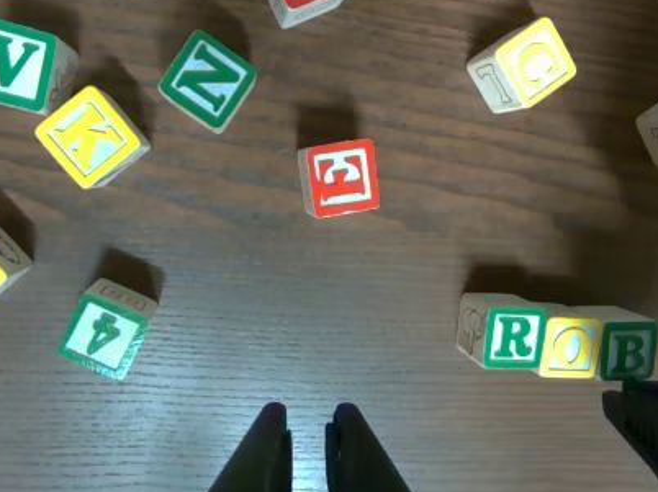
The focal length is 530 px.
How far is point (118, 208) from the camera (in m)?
0.245
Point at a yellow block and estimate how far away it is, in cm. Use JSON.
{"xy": [532, 56], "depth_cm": 23.2}
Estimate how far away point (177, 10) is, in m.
0.237
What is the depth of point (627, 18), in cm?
26.8
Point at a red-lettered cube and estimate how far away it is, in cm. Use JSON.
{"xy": [339, 164], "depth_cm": 22.6}
